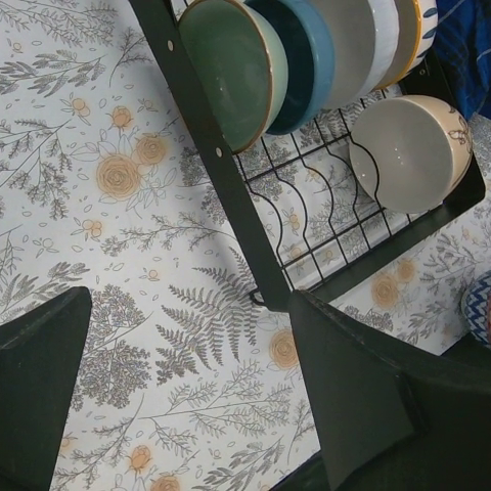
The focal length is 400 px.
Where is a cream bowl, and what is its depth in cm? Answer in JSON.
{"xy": [417, 138], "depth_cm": 36.7}
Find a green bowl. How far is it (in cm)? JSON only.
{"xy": [235, 51], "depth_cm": 31.1}
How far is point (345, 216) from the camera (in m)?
0.447
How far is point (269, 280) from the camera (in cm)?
35.2
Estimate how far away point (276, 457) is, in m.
0.395
